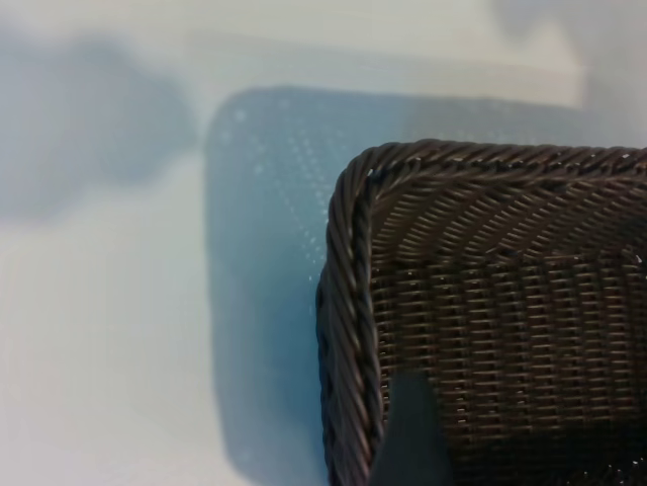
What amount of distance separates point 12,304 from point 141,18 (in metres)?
0.078

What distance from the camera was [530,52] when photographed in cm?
19.6

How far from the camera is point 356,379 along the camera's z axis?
0.363 ft

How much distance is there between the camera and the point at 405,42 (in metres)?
0.175

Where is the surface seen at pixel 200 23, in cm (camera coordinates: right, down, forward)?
(-3.6, -5.7, 14.6)

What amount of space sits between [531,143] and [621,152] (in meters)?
0.051

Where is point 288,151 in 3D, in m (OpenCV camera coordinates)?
(-0.012, -0.022, 0.151)

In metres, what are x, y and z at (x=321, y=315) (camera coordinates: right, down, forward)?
(-0.002, 0.023, 0.141)

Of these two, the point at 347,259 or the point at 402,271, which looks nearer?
the point at 347,259

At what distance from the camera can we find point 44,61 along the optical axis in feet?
0.419

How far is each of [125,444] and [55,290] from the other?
3.9 centimetres

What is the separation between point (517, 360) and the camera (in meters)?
0.162

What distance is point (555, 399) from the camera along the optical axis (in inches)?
6.47

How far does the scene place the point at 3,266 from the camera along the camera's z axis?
117 millimetres

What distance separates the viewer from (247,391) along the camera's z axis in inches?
5.32

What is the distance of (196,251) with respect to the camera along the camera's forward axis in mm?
135

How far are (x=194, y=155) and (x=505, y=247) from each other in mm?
96

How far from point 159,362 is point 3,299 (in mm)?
37

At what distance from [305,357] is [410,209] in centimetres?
5.0

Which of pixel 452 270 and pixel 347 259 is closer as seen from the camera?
pixel 347 259
